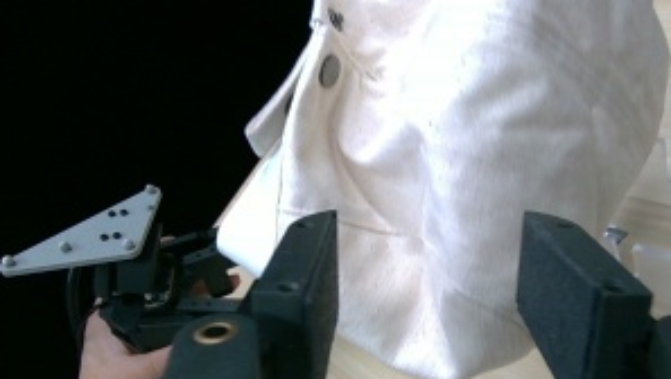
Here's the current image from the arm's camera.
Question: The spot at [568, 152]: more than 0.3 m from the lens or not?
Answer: no

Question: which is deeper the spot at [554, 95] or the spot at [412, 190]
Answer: spot at [412, 190]

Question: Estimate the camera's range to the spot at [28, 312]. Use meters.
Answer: 1.070

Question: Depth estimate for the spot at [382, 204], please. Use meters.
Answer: 0.190

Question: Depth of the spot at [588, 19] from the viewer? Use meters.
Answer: 0.156

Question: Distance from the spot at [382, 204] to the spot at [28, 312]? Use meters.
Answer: 1.123

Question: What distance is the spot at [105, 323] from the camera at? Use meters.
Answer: 0.328

